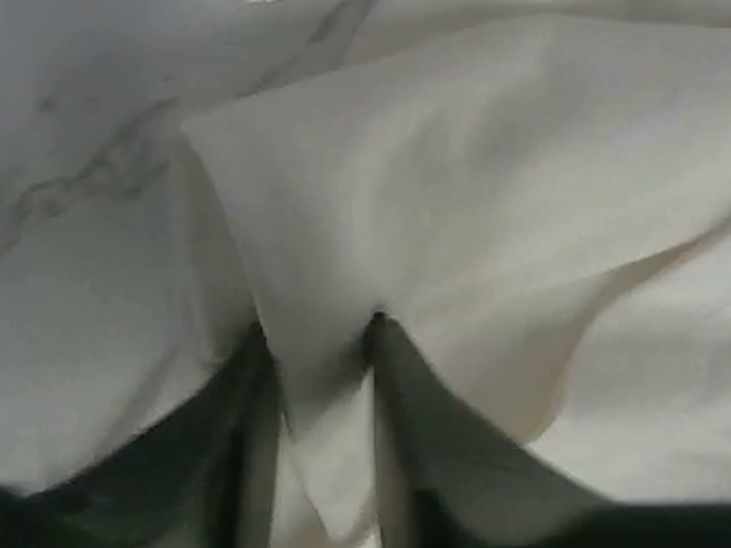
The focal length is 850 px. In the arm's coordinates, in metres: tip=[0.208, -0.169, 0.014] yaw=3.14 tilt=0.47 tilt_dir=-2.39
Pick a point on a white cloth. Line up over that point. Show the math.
White cloth: pixel (701, 261)
Where the gripper would land: (320, 342)
Offset right in the image ≈ 0.081 m
Offset up in the image ≈ -0.001 m
Image right, in the arm's axes = (cos(yaw), sin(yaw)) = (cos(3.14), sin(3.14)) = (-1.000, 0.002)
Image up, in the arm's axes = (-sin(yaw), cos(yaw)) = (-0.002, -1.000)
Move = offset right × image right + offset up × image up = 0.081 × (-1.000, 0.002) + (-0.001) × (-0.002, -1.000) = (-0.081, 0.001) m
Target = tip + move = (0.208, -0.169) + (-0.081, 0.001) = (0.127, -0.168) m
Length of the move = √((-0.081)² + 0.001²) = 0.081 m
Lined up before moving (within 0.02 m)? 0.081 ≥ 0.02, so no
